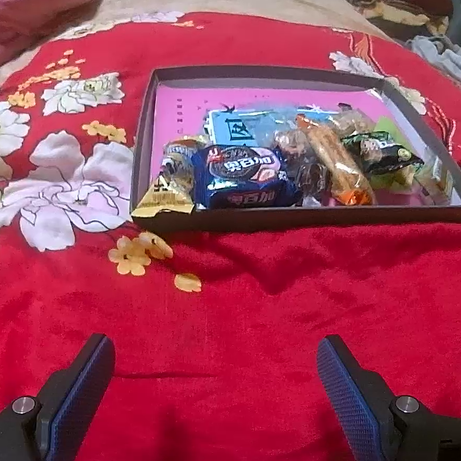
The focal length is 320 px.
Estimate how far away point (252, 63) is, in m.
0.408
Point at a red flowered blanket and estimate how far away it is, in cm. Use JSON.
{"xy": [215, 451], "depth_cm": 15.2}
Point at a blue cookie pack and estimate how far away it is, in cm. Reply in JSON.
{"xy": [232, 176], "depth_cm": 20.5}
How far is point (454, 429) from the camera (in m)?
0.060
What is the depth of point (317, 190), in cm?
23.1
